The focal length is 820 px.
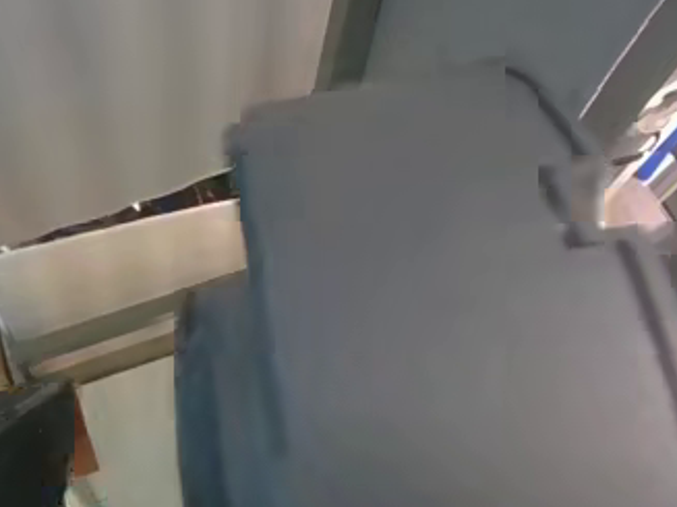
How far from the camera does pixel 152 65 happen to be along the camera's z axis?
0.799 m

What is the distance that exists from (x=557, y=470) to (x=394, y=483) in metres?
0.013

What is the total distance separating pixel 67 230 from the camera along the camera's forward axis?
3.212ft

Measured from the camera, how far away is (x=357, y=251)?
69 mm

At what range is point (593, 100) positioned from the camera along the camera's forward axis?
41.6cm

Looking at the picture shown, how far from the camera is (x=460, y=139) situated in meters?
0.076

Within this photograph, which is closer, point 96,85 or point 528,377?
point 528,377

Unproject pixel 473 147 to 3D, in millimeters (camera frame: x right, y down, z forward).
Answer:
(12, -9, 75)

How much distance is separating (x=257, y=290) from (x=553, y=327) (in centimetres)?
2.4

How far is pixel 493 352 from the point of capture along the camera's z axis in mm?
66

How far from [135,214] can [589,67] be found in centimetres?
70.5

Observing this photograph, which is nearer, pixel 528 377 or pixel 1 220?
pixel 528 377

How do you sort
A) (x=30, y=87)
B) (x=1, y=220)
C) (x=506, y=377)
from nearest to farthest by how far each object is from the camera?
(x=506, y=377), (x=30, y=87), (x=1, y=220)

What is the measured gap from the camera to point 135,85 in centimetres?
81.2

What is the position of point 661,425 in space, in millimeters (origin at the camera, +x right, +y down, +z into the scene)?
(26, 14, 67)

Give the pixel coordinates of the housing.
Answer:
(450,448)

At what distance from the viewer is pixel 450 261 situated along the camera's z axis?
0.225ft

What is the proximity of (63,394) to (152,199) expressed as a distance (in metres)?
0.892
